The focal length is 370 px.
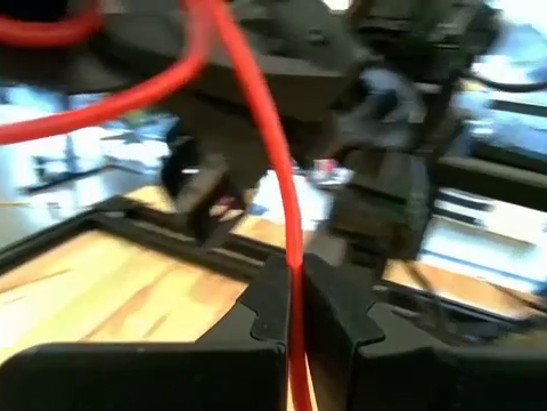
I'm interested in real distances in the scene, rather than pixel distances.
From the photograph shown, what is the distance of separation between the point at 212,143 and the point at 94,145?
11.736 feet

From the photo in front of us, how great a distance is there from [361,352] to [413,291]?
0.41 meters

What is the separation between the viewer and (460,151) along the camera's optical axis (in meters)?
0.65

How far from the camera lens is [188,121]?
123 mm

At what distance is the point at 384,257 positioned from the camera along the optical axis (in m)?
0.38

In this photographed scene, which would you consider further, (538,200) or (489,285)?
(538,200)

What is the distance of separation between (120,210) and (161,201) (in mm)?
94

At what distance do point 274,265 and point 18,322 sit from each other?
351 mm

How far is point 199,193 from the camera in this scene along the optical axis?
0.19 meters

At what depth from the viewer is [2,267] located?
39.1 centimetres

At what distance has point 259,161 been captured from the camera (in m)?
0.14

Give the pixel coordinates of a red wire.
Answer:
(264, 103)

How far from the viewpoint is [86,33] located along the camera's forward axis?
96 millimetres

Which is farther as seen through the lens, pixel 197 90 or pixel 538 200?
pixel 538 200

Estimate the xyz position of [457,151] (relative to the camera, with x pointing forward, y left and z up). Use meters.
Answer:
(0.654, -0.317, 0.094)

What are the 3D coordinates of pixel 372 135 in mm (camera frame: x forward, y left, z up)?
(198, -52, 37)

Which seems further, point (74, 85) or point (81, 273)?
point (81, 273)

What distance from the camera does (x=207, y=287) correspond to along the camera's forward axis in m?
0.42
